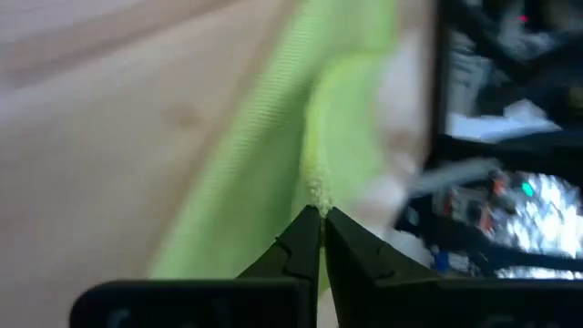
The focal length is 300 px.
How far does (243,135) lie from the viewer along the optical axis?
14.4 centimetres

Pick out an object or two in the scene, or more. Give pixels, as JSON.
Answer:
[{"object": "lime green towel", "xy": [310, 147]}]

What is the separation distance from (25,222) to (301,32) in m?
0.147

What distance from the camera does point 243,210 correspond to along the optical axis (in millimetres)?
155

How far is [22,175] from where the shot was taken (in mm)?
79

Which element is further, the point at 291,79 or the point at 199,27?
the point at 291,79

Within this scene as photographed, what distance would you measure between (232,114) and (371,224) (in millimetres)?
240

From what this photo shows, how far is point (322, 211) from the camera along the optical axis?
99 mm

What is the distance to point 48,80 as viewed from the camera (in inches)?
3.15

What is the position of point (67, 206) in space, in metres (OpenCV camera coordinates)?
(-0.069, 0.012, 0.089)

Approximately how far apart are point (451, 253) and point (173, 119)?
67.6 centimetres

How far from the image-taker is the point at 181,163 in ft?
0.390

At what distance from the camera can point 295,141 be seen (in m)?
0.181

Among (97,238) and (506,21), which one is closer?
(97,238)

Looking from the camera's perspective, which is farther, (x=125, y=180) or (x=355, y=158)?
(x=355, y=158)

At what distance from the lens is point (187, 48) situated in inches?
4.38

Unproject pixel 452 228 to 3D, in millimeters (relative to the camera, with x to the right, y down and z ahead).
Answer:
(338, 132, 627)

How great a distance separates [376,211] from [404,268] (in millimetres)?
288
